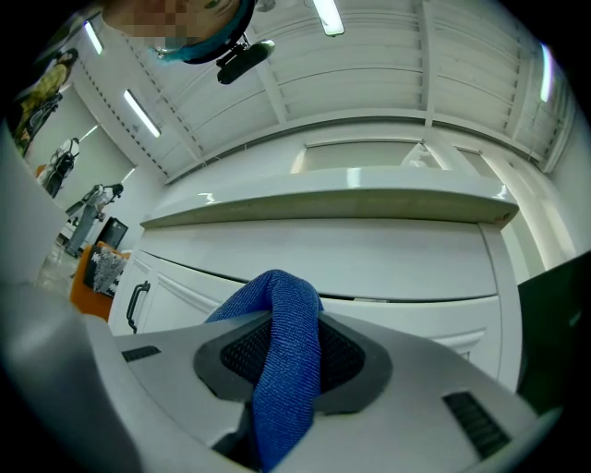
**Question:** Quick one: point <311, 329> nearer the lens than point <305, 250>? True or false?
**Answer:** true

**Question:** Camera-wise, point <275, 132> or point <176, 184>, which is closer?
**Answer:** point <275, 132>

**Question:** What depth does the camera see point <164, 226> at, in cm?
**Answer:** 31.9 centimetres

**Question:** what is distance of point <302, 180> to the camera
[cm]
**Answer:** 15.6 centimetres

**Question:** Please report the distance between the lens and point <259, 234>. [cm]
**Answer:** 18.5 centimetres

